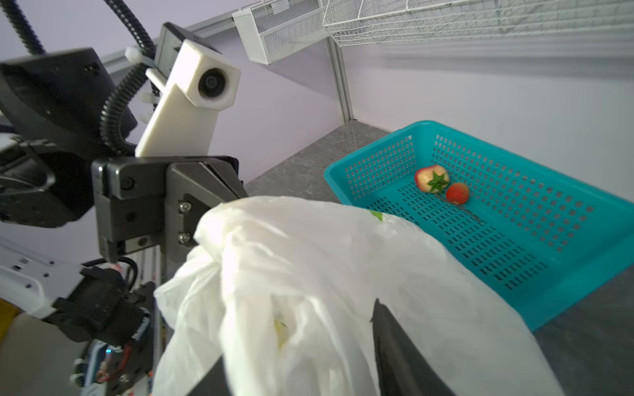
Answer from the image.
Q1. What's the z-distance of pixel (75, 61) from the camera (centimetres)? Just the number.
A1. 15.5

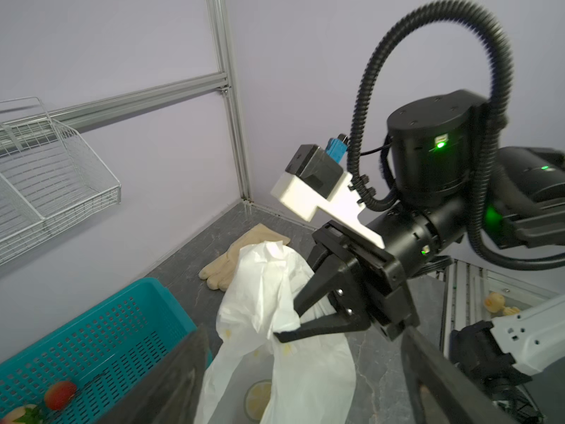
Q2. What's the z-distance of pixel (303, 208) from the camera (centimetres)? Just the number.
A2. 16.5

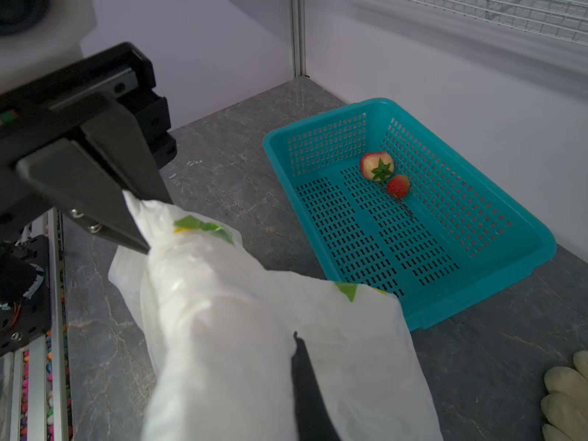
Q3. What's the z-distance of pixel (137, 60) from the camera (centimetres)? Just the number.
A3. 12.2

